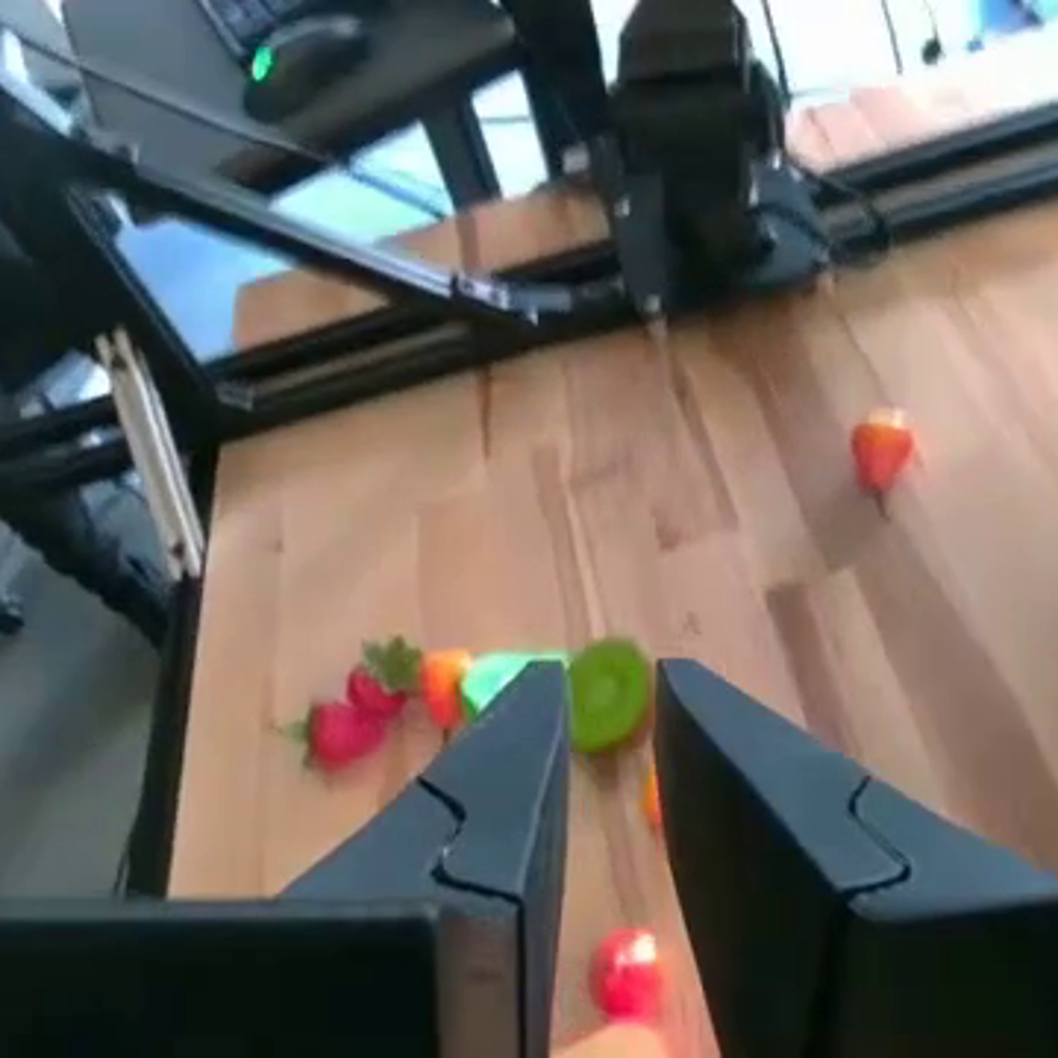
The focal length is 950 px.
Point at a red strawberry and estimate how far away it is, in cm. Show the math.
Position in the image: (342, 733)
Opposite edges: (304, 736), (383, 736)
Apparent span = 383 - 304 = 79 px
Actual span ~ 3.8 cm
Distance = focal length * actual span / apparent span = 950 * 3.8 / 79 = 45.7 cm
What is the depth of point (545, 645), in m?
0.483
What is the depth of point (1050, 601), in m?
0.426
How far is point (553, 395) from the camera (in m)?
0.592
